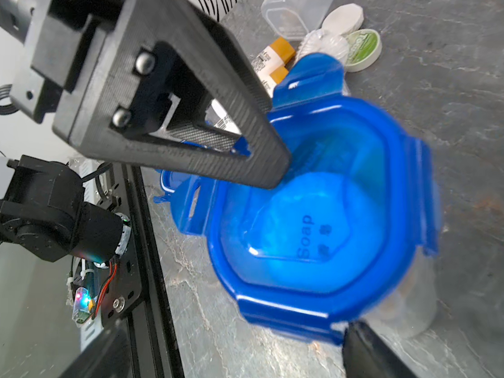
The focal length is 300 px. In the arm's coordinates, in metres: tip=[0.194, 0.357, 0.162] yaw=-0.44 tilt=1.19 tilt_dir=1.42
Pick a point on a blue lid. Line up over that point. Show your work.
Blue lid: at (313, 245)
Spot straight below the gripper: (368, 370)
Offset right in the image ≈ 0.025 m (measured in the arm's xy plane; from this camera angle, the point appears left of the landing spot)
Offset up in the image ≈ 0.026 m
Image right, in the arm's axes = (cos(yaw), sin(yaw)) = (cos(-0.44), sin(-0.44)) = (0.905, -0.426)
Image up, in the arm's axes = (-sin(yaw), cos(yaw)) = (0.426, 0.905)
Move = offset right · image right + offset up · image up = 0.025 · (0.905, -0.426) + 0.026 · (0.426, 0.905) = (0.034, 0.013) m
New position = tip + move = (0.194, 0.357) + (0.034, 0.013) = (0.228, 0.370) m
Distance to move = √(0.034² + 0.013²) = 0.036 m
Lined up to begin with (within 0.02 m)? 0.036 ≥ 0.02, so no
